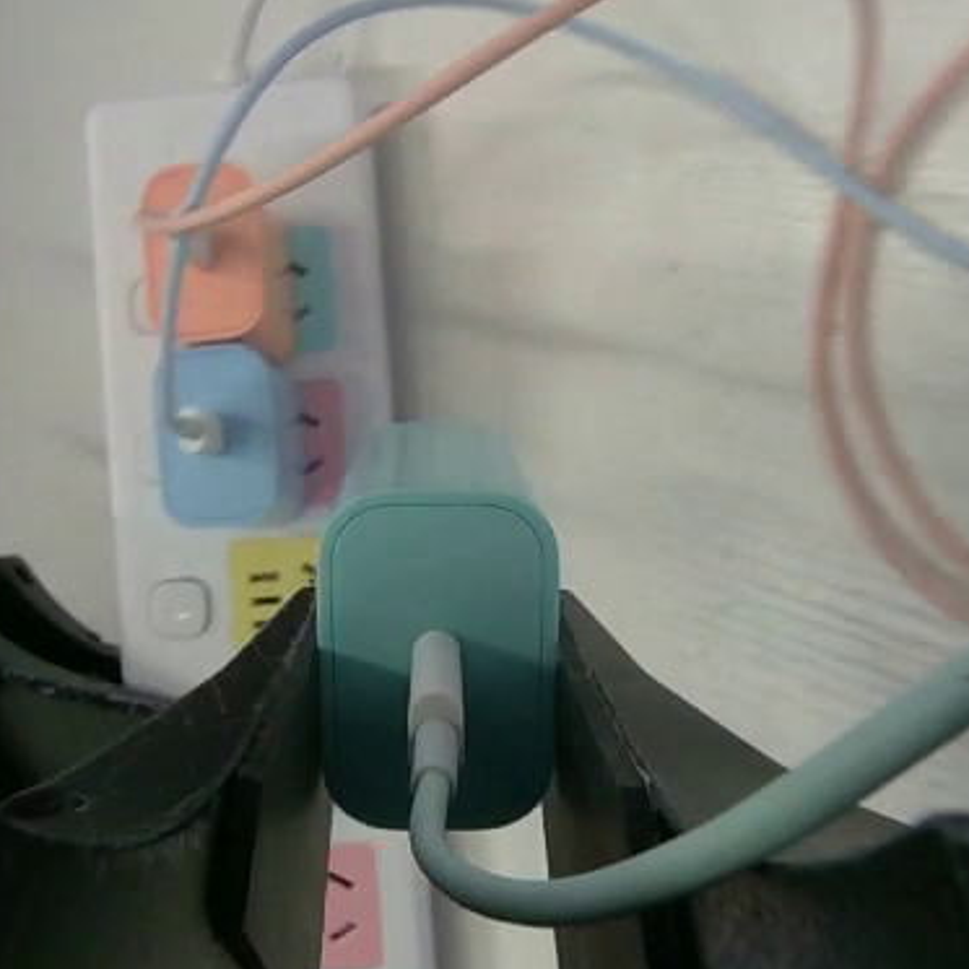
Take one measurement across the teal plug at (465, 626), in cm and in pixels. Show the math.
Real size ~ 2.7 cm
Endpoints: (318, 626), (557, 626)
Apparent size = 557 - 318 = 239 px
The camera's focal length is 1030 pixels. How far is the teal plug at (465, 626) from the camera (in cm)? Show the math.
Depth = focal length * real size / apparent size = 1030 * 2.7 / 239 = 11.6 cm
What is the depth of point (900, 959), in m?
0.035
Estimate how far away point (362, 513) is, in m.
0.115
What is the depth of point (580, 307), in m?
0.251
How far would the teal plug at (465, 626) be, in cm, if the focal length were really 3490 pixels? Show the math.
Depth = focal length * real size / apparent size = 3490 * 2.7 / 239 = 39.4 cm
